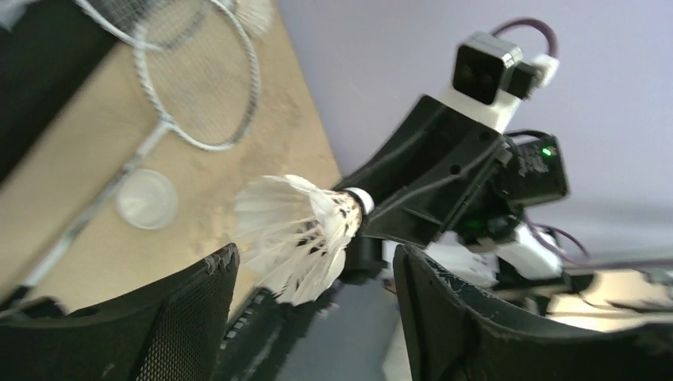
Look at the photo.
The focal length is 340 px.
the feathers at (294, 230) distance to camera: 6.7 in
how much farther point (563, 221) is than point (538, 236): 10.5 in
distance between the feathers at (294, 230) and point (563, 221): 30.0 in
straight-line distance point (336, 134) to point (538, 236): 19.7 in
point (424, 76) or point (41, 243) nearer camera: point (41, 243)
